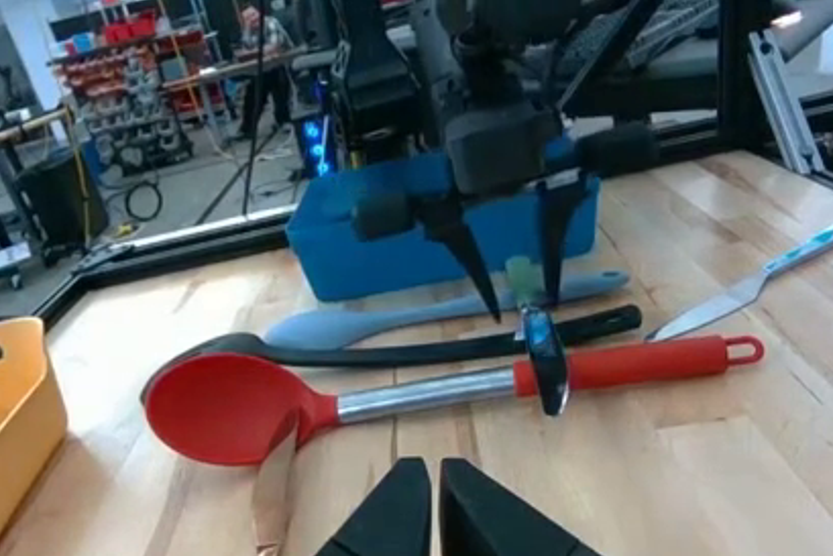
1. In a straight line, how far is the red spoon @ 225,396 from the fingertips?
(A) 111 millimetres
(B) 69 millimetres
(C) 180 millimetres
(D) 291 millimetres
D
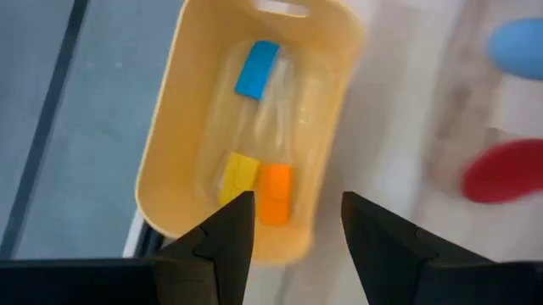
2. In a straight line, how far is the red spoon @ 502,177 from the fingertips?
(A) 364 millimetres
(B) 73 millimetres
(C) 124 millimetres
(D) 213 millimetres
D
